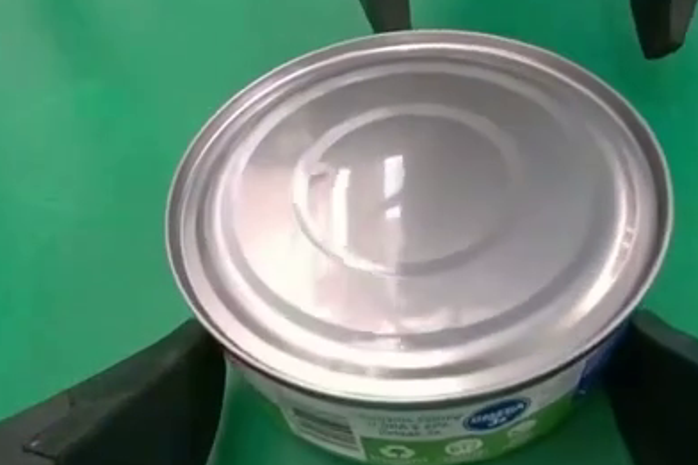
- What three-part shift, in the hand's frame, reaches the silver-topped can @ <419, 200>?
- To get to the silver-topped can @ <419, 200>: 0.3 centimeters left, 3.1 centimeters up and 1.1 centimeters back.
